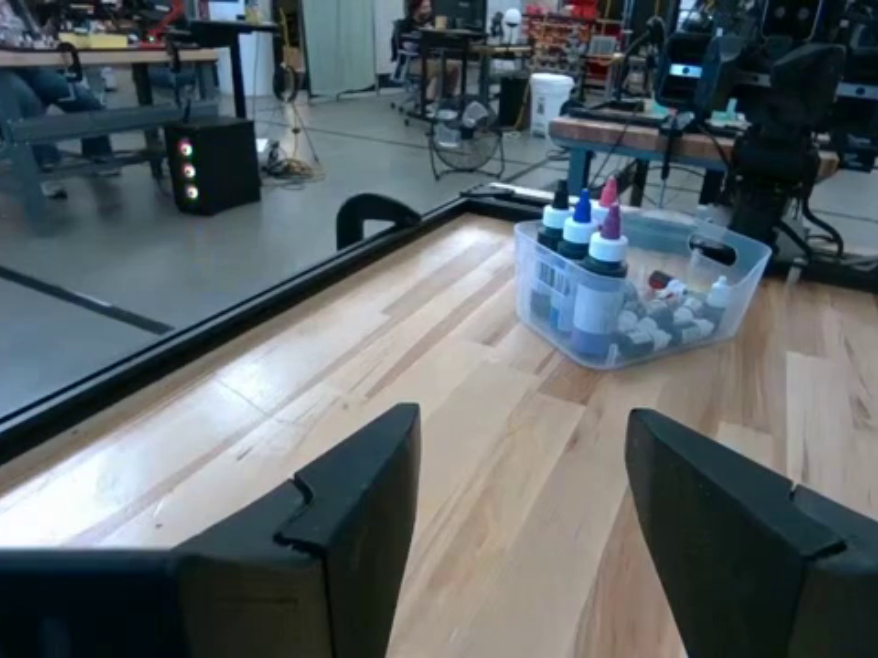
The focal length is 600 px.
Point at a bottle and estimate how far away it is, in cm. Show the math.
Location: (600, 291)
Edges: (589, 355), (617, 204)
Size in pixels = √((617 - 589)² + (355 - 204)²) = 154 px
Physical size ≈ 11.8 cm
Distance = focal length · physical size / size in pixels = 600 · 11.8 / 154 = 46.0 cm
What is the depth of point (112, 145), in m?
3.419
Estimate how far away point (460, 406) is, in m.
0.414
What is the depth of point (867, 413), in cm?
44.2
